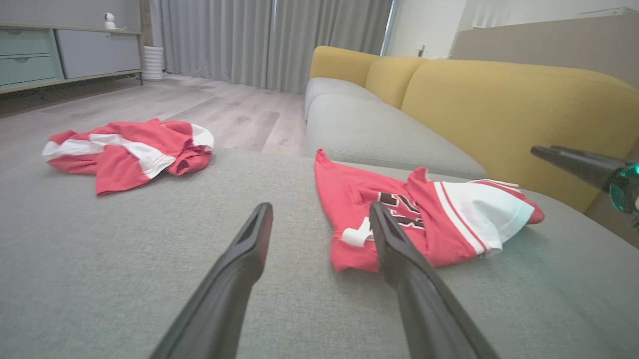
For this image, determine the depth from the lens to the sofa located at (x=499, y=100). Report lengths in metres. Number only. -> 0.8
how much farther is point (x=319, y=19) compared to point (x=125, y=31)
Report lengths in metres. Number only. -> 1.1
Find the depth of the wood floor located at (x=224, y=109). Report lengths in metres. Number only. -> 2.1
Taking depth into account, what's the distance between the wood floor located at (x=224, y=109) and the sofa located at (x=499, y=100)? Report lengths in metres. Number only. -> 2.0
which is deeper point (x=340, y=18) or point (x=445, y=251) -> point (x=340, y=18)
